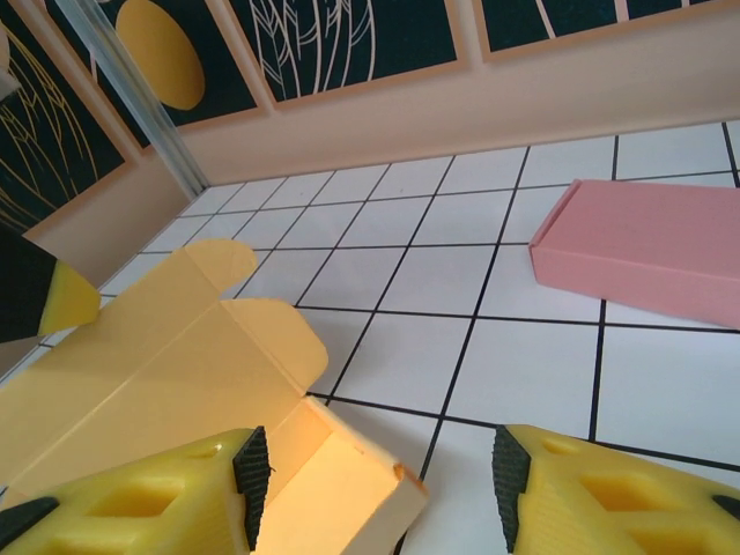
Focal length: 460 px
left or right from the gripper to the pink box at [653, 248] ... Right
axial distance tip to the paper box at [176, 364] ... 5.7 inches
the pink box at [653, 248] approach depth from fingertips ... 9.3 inches
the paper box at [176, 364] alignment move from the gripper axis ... Left 4.5 inches; down 3.4 inches
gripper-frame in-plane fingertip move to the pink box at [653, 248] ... Right 8.0 inches; down 2.0 inches
